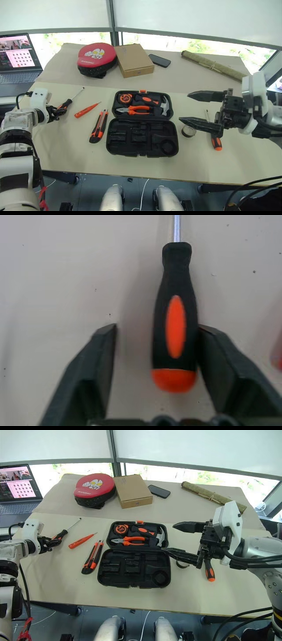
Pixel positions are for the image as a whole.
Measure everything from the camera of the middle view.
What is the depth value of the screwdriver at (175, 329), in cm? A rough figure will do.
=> That's 9 centimetres.
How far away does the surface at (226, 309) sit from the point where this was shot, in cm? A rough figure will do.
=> About 10 centimetres from the camera.
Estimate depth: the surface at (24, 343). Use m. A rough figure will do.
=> Looks like 0.11 metres.
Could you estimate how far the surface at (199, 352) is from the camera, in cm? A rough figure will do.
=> About 9 centimetres from the camera.
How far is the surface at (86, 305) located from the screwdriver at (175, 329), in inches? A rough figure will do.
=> Straight line: 2 inches.
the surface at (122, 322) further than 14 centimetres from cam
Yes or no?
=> no
